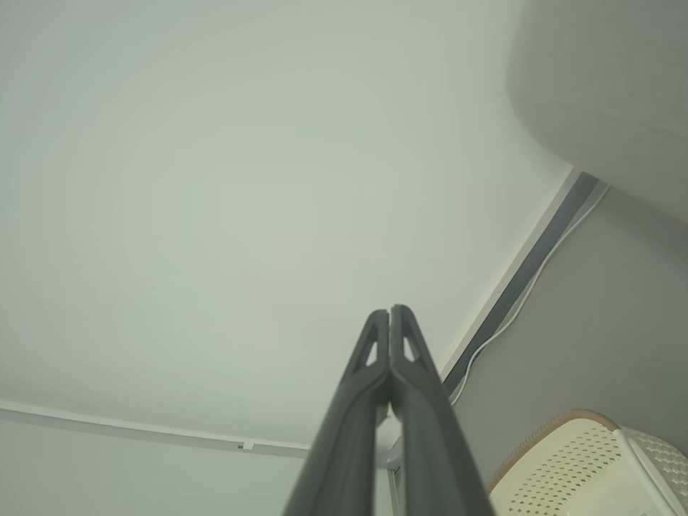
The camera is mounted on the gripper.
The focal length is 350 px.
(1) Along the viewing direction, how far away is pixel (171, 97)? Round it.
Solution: 0.57m
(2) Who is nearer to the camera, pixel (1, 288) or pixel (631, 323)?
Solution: pixel (631, 323)
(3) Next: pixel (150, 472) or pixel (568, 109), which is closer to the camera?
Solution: pixel (568, 109)
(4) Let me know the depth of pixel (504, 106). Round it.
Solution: 0.59m
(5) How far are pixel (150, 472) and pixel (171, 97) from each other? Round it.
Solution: 0.82m
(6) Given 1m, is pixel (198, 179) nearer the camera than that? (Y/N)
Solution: Y
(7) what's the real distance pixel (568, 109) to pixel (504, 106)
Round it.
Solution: 0.33m
